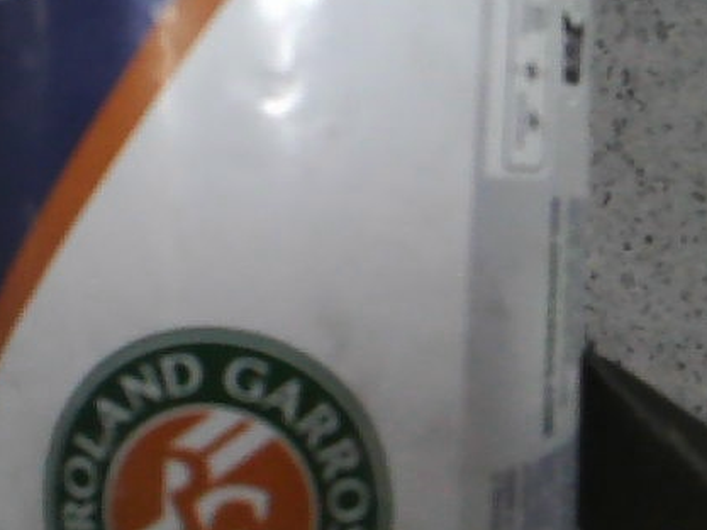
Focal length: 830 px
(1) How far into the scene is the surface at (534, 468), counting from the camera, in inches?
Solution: 3.2 in
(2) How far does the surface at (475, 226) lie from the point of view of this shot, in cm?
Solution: 7.4 cm
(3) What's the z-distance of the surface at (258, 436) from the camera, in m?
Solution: 0.070 m
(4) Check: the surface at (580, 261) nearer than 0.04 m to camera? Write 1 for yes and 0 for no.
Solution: 0
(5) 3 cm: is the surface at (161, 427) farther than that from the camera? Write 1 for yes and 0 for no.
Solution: 1
